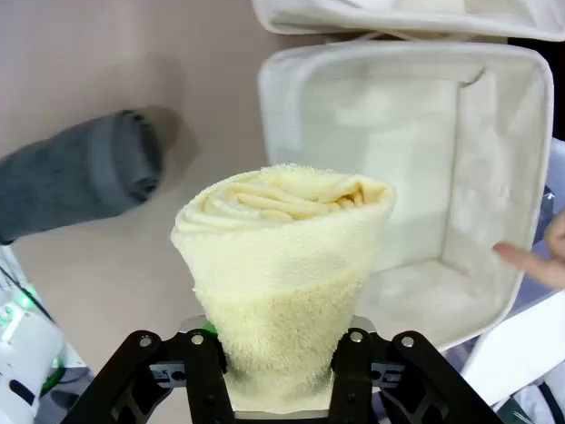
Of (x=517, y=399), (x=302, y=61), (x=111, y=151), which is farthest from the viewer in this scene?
(x=517, y=399)

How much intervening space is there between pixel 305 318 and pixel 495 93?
0.961 ft

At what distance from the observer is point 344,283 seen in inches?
3.91

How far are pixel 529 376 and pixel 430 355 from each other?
115.4cm

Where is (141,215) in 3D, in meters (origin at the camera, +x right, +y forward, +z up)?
(-0.137, 0.302, -0.003)

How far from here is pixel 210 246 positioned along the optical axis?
3.64 inches

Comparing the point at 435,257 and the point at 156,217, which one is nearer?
the point at 156,217

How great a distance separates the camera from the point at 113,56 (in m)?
0.23

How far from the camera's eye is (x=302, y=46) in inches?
10.22

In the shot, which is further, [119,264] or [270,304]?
[119,264]

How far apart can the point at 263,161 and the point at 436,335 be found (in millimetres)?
249

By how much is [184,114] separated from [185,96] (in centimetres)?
1.6

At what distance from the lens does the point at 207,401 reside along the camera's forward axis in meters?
0.08

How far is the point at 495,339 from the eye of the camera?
562 millimetres

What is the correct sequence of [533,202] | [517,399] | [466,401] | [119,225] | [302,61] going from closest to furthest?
[466,401], [302,61], [533,202], [119,225], [517,399]

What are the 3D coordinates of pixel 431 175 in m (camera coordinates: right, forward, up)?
(0.161, 0.333, 0.040)

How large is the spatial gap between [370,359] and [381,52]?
152mm

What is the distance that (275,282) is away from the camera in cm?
9.3

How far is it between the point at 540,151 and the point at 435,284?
7.86 inches

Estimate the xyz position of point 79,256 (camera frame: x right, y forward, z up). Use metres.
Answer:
(-0.219, 0.308, -0.047)

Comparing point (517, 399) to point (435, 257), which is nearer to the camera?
point (435, 257)

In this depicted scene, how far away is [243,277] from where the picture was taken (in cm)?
9.3

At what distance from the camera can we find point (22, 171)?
20.1 centimetres
